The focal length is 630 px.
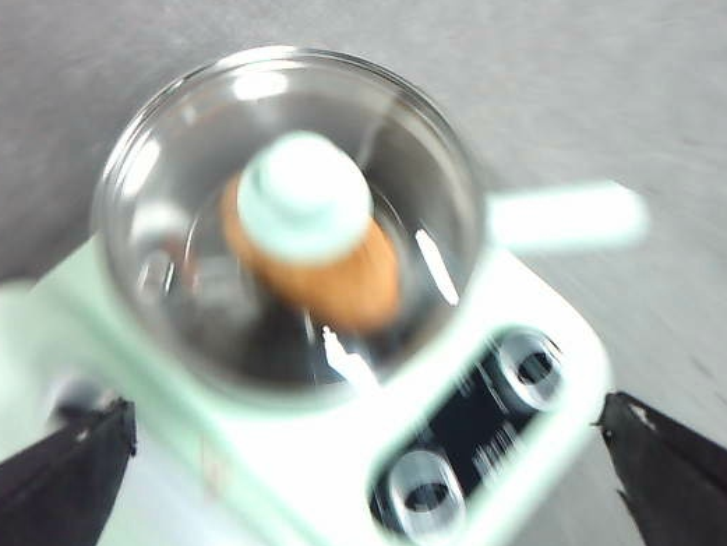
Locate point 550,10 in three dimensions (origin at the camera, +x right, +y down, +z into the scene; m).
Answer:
(0.142, -0.199, 0.478)

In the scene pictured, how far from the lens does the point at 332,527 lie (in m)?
0.31

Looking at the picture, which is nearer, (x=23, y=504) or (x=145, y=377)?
(x=23, y=504)

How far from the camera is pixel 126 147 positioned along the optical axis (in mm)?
256

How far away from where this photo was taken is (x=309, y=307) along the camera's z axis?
0.27m

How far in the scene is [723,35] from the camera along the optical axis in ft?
1.60

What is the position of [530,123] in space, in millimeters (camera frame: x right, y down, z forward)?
(119, -107, 450)

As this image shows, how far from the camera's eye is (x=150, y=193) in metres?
0.26

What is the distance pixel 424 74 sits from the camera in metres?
0.45

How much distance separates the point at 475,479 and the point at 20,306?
0.763 feet

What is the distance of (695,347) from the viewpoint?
1.361 feet

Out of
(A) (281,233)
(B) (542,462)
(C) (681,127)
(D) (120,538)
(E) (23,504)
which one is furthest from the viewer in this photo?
(C) (681,127)

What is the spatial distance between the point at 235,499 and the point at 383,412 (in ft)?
0.27

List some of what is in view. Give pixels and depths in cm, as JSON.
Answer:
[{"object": "potato", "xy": [339, 278], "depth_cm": 25.9}, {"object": "lid", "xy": [311, 197], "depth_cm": 22.1}]

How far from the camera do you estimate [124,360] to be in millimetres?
301

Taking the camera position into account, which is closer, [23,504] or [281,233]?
[23,504]

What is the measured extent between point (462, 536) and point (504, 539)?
0.07m

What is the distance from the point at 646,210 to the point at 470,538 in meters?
0.26
